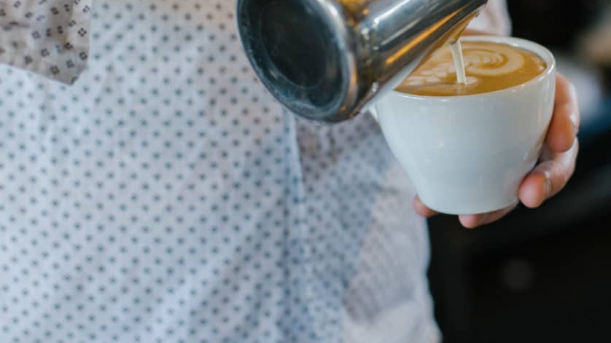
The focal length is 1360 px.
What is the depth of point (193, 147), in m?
0.778
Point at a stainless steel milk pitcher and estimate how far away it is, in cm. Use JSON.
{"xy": [359, 8], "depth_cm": 58.9}
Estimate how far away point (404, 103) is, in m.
0.694
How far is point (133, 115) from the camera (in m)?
0.767
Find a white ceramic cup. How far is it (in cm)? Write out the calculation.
Position in the image: (470, 138)
Opposite edges: (406, 170), (553, 97)
Size in the image = √((553 − 406)² + (170 − 97)²) = 164 px
True size ≈ 8.5 cm
Depth = focal length × true size ÷ size in the image = 1360 × 8.5 ÷ 164 = 70.5 cm
